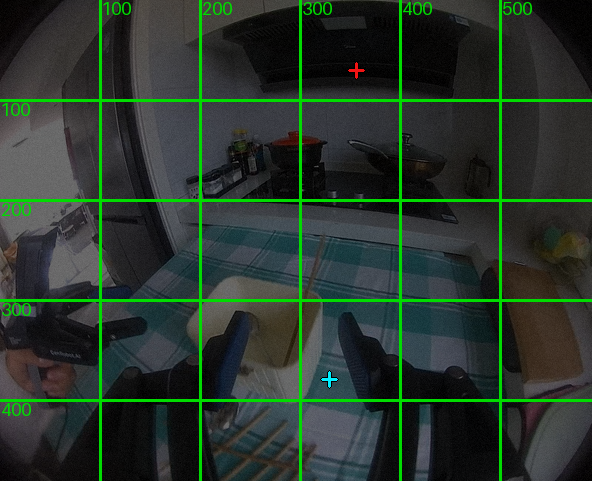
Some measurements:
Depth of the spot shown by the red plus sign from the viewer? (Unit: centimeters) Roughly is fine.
The spot shown by the red plus sign sits about 69 centimeters away.

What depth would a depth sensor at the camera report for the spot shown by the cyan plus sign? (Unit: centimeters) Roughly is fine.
About 32 centimeters from the camera.

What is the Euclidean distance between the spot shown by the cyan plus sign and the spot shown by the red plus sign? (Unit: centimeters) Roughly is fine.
107 centimeters or so.

